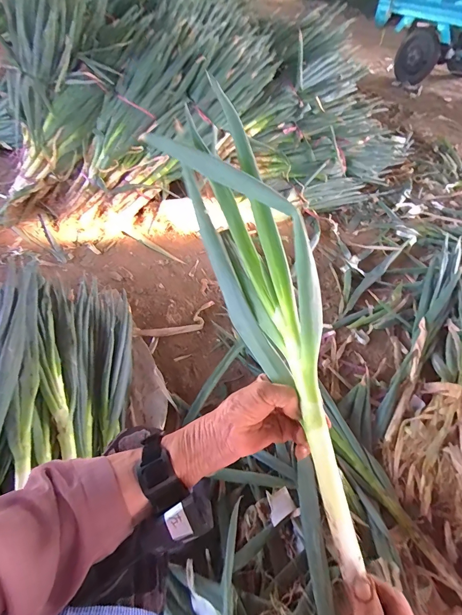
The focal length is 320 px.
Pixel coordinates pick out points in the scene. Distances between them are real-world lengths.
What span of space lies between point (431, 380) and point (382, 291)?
0.371 meters

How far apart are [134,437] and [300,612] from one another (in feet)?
1.439

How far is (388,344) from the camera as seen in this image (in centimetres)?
101.9

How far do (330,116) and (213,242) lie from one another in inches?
56.61

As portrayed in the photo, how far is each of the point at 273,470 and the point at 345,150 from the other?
4.737ft

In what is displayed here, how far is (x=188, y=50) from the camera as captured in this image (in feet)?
4.079

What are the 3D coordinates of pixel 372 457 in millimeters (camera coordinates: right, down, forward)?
(340, 362, 768)

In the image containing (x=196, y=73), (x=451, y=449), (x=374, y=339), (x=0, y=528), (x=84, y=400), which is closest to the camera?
(x=0, y=528)

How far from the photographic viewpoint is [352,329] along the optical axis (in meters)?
1.058

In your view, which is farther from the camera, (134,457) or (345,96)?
(345,96)

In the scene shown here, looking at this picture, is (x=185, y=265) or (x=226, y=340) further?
(x=185, y=265)

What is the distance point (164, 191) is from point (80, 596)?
1387 millimetres

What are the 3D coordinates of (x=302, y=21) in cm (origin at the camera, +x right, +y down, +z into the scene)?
(34.3, -137.7, 153.3)

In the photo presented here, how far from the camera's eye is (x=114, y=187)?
137.2 centimetres

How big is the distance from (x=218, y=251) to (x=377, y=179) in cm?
161.4

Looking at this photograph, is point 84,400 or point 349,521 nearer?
point 349,521

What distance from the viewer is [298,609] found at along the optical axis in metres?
0.532

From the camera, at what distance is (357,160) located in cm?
155.1

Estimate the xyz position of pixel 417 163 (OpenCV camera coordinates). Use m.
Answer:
(1.058, -0.815, 1.807)

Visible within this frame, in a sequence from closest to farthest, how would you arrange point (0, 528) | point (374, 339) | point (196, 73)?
point (0, 528) < point (374, 339) < point (196, 73)

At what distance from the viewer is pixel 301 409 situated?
0.327 m

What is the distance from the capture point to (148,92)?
1265 mm

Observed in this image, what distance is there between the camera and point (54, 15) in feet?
3.649
